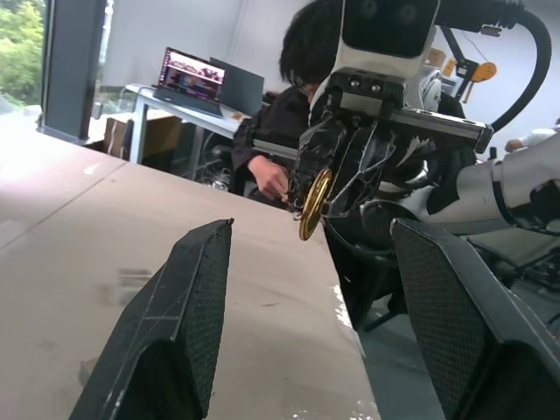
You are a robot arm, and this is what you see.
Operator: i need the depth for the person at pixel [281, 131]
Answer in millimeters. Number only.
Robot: 934
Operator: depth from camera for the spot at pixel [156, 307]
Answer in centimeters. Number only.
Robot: 6.3
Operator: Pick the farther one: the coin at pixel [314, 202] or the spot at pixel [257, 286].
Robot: spot at pixel [257, 286]
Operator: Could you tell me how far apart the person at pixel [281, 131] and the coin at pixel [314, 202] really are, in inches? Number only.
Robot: 33.0
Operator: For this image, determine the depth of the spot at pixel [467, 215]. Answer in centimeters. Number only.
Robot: 30.8
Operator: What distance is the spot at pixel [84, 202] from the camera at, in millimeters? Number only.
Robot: 457
